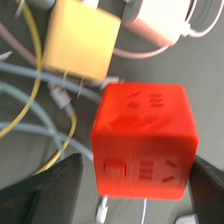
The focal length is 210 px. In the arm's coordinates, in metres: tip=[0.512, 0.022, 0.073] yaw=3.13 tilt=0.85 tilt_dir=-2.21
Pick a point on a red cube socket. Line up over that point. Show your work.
Red cube socket: pixel (142, 143)
Where the gripper would land: (133, 158)
Gap right in the image ≈ -0.014 m, after correcting for the viewing angle (in raw pixels, the point is right of the landing spot)
Gap up in the image ≈ 0.021 m
Image right, in the arm's axes = (cos(yaw), sin(yaw)) = (cos(3.13), sin(3.13)) = (-1.000, 0.012)
Image up, in the arm's axes = (-sin(yaw), cos(yaw)) = (-0.012, -1.000)
Move = gap right × image right + gap up × image up = -0.014 × (-1.000, 0.012) + 0.021 × (-0.012, -1.000) = (0.014, -0.021) m
Goal = tip + move = (0.512, 0.022) + (0.014, -0.021) = (0.526, 0.001) m
Distance to move = √(0.014² + (-0.021)²) = 0.025 m
Lined up to begin with (within 0.02 m)? 0.025 ≥ 0.02, so no
